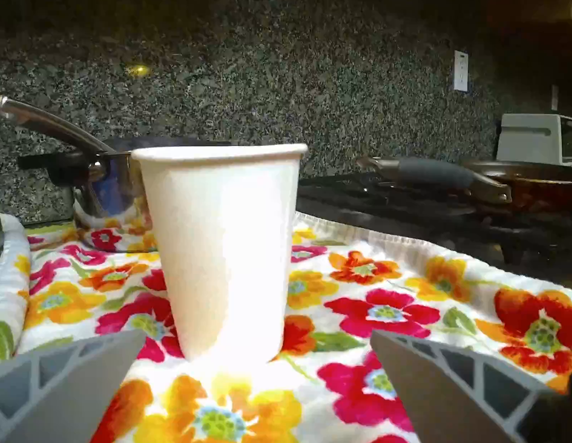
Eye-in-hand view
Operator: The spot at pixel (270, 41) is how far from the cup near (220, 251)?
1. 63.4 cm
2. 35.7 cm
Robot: 1.
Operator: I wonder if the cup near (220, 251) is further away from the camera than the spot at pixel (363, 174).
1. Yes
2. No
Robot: 2.
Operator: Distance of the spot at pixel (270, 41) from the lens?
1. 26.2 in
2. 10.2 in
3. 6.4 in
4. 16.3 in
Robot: 1.
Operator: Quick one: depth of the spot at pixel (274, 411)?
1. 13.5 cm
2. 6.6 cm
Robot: 1.
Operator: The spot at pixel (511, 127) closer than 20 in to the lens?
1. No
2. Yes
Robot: 1.
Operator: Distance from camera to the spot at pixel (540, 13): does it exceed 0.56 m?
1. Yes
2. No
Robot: 1.
